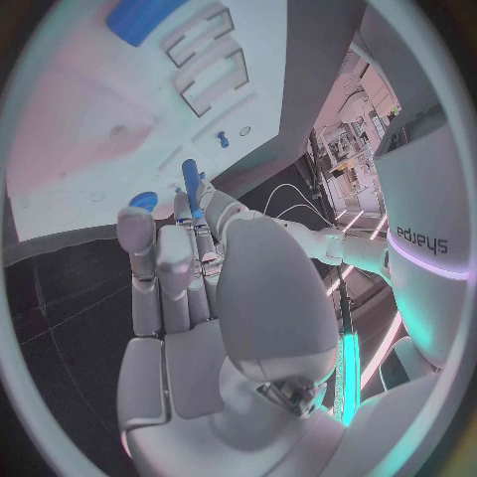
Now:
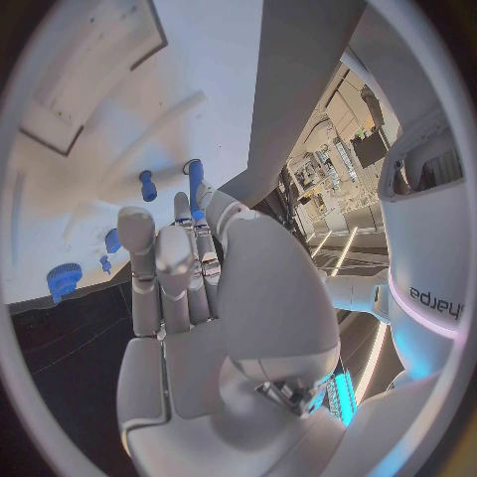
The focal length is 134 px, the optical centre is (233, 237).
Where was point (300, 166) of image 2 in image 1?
[334, 137]
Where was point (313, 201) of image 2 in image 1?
[346, 175]
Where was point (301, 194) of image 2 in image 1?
[334, 166]
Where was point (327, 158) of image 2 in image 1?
[363, 131]
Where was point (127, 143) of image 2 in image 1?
[214, 117]
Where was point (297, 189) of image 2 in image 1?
[330, 160]
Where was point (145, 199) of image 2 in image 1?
[220, 147]
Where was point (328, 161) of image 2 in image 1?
[364, 135]
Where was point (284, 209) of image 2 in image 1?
[312, 174]
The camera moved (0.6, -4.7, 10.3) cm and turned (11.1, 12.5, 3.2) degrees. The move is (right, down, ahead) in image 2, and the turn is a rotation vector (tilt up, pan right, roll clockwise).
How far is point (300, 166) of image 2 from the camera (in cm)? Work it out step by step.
Same point in image 1: (334, 137)
Lens distortion: too large to triangulate
Estimated depth ≈ 274.6 cm
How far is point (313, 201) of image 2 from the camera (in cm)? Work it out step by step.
Same point in image 1: (346, 175)
Lens distortion: too large to triangulate
Estimated depth ≈ 270.4 cm
